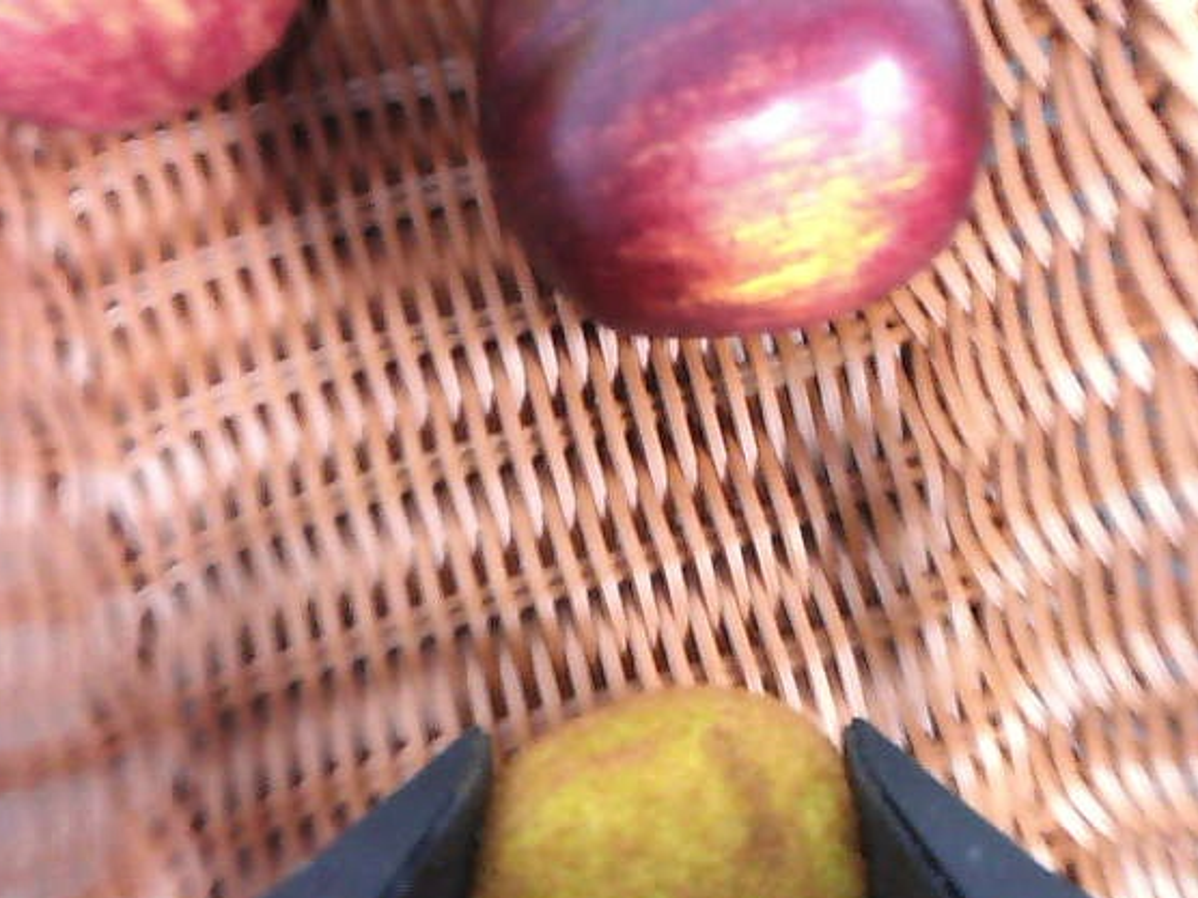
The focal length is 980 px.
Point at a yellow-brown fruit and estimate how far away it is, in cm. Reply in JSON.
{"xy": [671, 873], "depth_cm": 9.6}
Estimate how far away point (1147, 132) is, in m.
0.120
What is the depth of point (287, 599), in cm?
15.4
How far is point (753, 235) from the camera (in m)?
0.117
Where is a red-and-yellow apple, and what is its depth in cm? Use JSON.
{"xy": [731, 151], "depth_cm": 11.2}
